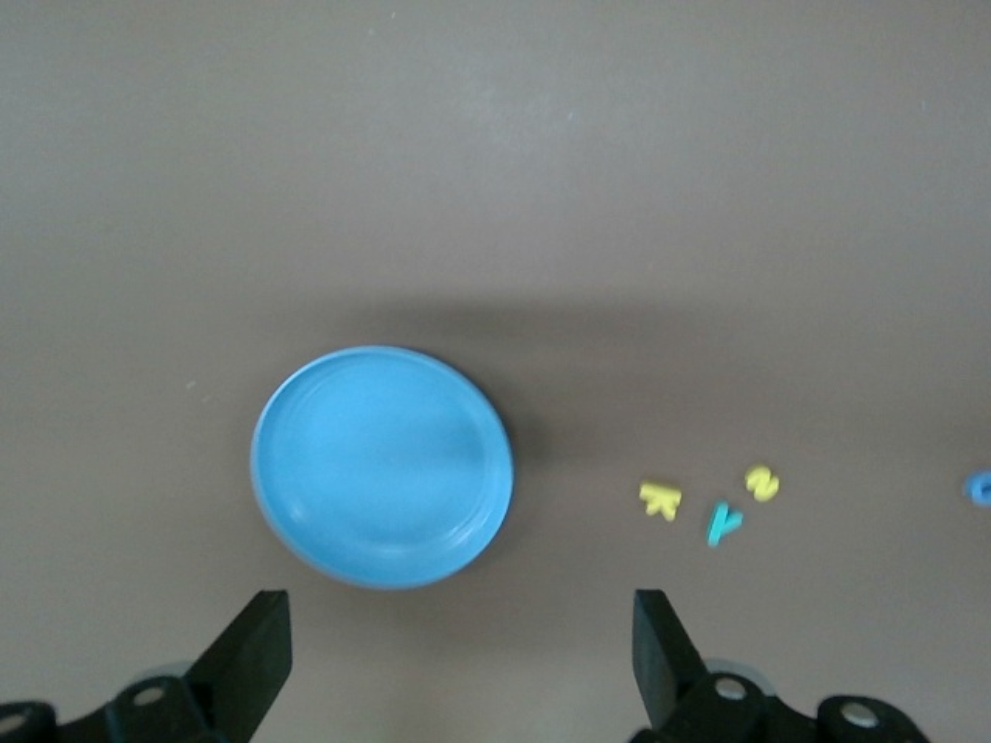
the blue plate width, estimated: 198 millimeters
